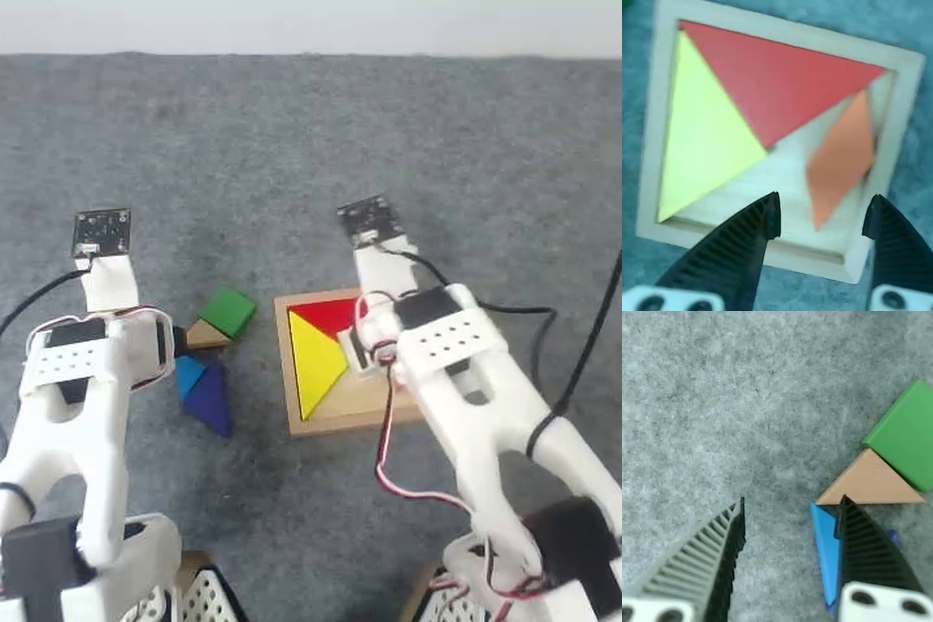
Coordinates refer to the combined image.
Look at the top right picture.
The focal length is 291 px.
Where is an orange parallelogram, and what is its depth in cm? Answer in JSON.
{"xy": [842, 155], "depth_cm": 14.9}
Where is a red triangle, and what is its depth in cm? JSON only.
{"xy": [779, 84], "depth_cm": 13.9}
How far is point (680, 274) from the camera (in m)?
0.080
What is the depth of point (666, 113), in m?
0.145
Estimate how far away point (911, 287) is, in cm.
7.9
